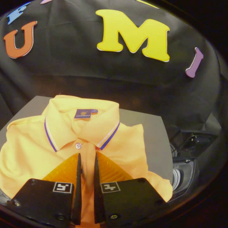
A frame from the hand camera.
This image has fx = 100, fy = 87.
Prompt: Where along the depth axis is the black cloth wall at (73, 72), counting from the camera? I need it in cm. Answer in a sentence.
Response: The camera is separated from the black cloth wall at (73, 72) by 45.9 cm.

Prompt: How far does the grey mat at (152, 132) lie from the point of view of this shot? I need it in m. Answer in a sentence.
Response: Looking through the camera, the grey mat at (152, 132) is about 0.216 m away.

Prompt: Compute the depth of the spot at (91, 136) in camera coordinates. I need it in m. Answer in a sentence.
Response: Along the camera's viewing axis, the spot at (91, 136) is 0.155 m out.

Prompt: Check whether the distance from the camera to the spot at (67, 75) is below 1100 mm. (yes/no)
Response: Yes

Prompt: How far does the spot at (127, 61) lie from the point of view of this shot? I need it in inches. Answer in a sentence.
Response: The range from the camera to the spot at (127, 61) is 17.0 in.

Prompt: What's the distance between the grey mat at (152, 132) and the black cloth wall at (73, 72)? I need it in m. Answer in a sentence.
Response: The grey mat at (152, 132) and the black cloth wall at (73, 72) sit about 0.476 m from each other.

